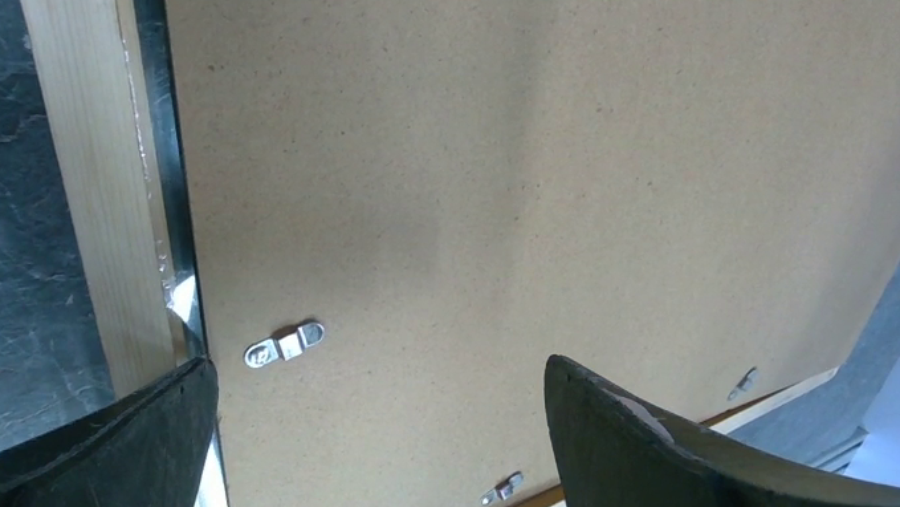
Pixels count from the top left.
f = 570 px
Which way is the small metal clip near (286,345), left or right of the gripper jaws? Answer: left
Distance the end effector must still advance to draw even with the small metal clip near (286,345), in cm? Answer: approximately 1.6 centimeters
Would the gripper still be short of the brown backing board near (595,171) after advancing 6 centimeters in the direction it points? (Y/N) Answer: Y
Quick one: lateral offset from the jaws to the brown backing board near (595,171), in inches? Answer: right by 3.0 inches
